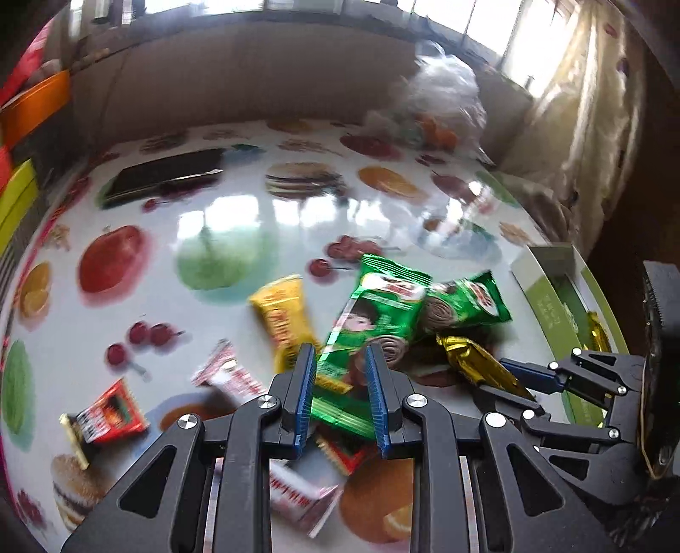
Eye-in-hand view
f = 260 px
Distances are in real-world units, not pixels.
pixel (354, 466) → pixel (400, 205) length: 10.0 inches
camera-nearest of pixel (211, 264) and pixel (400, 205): pixel (211, 264)
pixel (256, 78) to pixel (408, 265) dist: 16.4 inches
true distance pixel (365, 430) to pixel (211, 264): 6.4 inches
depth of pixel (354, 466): 4.5 inches
